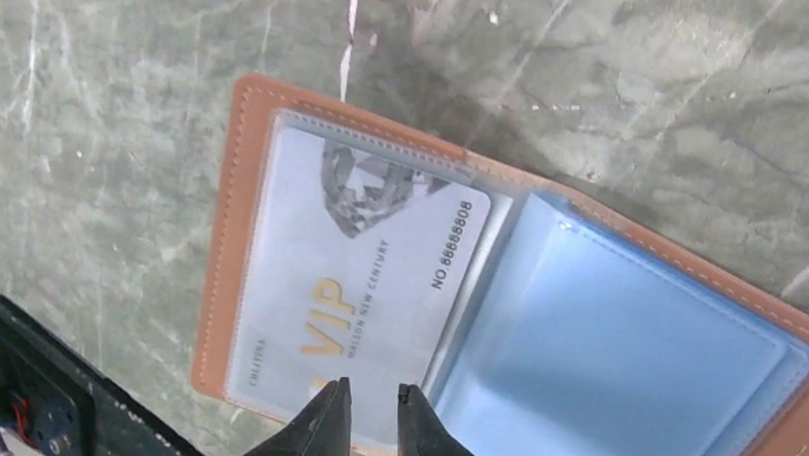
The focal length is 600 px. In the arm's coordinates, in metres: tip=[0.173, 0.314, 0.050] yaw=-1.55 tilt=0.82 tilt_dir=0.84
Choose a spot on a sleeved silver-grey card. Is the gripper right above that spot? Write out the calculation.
Sleeved silver-grey card: pixel (351, 286)
Where the gripper would land: (427, 363)
Error right in the picture ≈ -0.018 m
Error up in the picture ≈ 0.021 m
Picture right, in the arm's axes = (cos(yaw), sin(yaw)) = (cos(-1.55), sin(-1.55)) = (0.021, -1.000)
Picture up, in the arm's axes = (-sin(yaw), cos(yaw)) = (1.000, 0.021)
Move = error right * picture right + error up * picture up = -0.018 * (0.021, -1.000) + 0.021 * (1.000, 0.021) = (0.021, 0.018) m
New position = tip + move = (0.173, 0.314) + (0.021, 0.018) = (0.194, 0.332) m
Distance to move = sqrt(0.021^2 + 0.018^2) = 0.028 m
Lined up (within 0.02 m)? 0.028 >= 0.02, so no
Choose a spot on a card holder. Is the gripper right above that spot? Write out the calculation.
Card holder: pixel (238, 225)
Where the gripper would land: (427, 363)
Error right in the picture ≈ -0.045 m
Error up in the picture ≈ 0.037 m
Picture right, in the arm's axes = (cos(yaw), sin(yaw)) = (cos(-1.55), sin(-1.55)) = (0.021, -1.000)
Picture up, in the arm's axes = (-sin(yaw), cos(yaw)) = (1.000, 0.021)
Move = error right * picture right + error up * picture up = -0.045 * (0.021, -1.000) + 0.037 * (1.000, 0.021) = (0.036, 0.046) m
New position = tip + move = (0.173, 0.314) + (0.036, 0.046) = (0.209, 0.360) m
Distance to move = sqrt(0.036^2 + 0.046^2) = 0.058 m
Lined up (within 0.02 m)? 0.058 >= 0.02, so no
